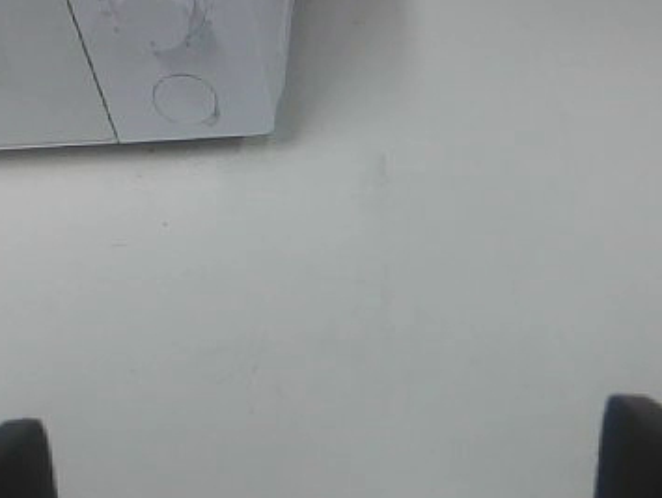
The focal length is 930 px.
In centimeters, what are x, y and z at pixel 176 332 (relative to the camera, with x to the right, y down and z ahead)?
(-7.5, 4.1, 44.9)

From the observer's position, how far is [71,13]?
466 millimetres

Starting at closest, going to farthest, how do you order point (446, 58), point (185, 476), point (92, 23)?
point (185, 476) < point (92, 23) < point (446, 58)

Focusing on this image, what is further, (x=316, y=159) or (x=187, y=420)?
(x=316, y=159)

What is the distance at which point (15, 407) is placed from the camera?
0.42m

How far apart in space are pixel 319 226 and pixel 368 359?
0.09 meters

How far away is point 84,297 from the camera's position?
0.47m

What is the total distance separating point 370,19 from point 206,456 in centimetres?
33.1

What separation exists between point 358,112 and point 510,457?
237mm

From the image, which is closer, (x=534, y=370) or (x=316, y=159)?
(x=534, y=370)

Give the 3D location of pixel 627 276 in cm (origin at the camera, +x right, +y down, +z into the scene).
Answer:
(14.5, 1.4, 46.2)

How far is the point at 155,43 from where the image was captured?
0.46 meters

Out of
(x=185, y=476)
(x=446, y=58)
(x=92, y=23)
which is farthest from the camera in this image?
(x=446, y=58)

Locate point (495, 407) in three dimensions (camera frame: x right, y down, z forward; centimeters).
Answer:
(7.2, 7.0, 41.5)

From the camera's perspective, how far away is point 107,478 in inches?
15.74

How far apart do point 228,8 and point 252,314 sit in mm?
152

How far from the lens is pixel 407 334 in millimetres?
443

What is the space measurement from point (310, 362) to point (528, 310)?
0.11 m

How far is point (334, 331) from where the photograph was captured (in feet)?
1.47

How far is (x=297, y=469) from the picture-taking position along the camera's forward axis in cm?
39.9

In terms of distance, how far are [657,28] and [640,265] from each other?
0.666 ft

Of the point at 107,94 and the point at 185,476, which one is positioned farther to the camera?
the point at 107,94

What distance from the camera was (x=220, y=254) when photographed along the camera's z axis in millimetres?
482
